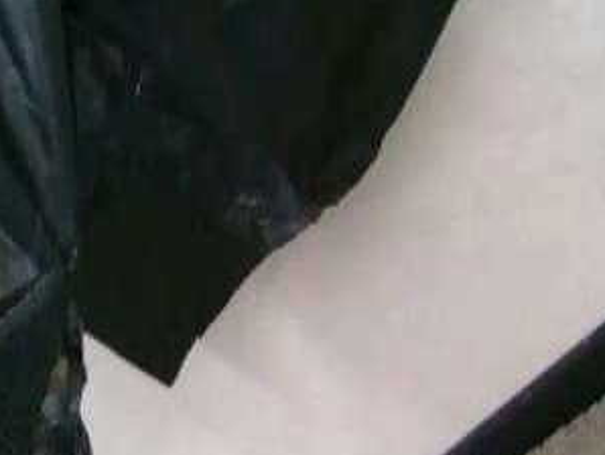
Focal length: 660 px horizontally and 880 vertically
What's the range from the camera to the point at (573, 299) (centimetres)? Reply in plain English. The range from the camera to the point at (573, 299) is 51.6cm.
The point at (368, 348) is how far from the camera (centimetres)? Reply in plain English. The photo places the point at (368, 348) at a depth of 53.4cm.
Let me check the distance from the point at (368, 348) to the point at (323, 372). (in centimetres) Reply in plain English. Going straight from the point at (368, 348) to the point at (323, 372) covers 4.2cm.
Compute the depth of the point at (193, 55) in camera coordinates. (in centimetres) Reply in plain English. The point at (193, 55) is at a depth of 35.4cm.
